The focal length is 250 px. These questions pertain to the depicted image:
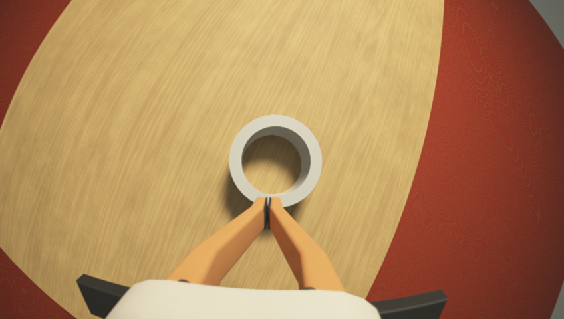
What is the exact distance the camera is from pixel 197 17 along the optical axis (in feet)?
1.064

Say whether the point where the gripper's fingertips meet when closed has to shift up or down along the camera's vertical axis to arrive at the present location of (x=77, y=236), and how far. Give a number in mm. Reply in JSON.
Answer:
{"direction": "down", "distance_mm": 77}

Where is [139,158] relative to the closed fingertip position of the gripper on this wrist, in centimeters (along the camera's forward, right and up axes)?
(12.2, -17.8, 3.5)

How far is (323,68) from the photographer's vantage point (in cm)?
34.2

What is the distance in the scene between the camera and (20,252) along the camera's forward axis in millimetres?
235

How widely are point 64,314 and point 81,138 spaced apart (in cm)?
153.4

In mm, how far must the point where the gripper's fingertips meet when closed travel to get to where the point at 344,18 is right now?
346

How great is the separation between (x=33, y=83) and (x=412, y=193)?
5.149 ft

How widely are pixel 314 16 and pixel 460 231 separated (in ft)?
5.315

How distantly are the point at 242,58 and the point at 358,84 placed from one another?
0.568ft

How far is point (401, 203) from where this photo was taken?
13.24 inches

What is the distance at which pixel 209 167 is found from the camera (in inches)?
11.97

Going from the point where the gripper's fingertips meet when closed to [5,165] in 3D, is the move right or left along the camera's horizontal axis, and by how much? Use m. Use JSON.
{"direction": "left", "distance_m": 0.484}

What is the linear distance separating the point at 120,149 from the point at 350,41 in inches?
14.81

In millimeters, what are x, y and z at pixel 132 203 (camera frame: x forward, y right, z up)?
(284, -196, -57)

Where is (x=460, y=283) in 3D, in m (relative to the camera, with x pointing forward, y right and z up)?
(1.260, 1.230, -0.854)

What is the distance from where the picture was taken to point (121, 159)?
0.287 metres

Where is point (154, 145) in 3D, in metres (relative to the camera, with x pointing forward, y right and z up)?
(0.296, -0.166, 0.018)

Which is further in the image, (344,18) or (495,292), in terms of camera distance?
(495,292)

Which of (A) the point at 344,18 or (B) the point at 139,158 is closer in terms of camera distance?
(B) the point at 139,158

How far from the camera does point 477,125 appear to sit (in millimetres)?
1412

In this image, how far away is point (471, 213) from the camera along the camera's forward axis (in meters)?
1.323

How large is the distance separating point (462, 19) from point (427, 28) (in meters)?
1.997

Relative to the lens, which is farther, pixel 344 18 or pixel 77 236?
pixel 344 18

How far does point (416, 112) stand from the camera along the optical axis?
358 millimetres
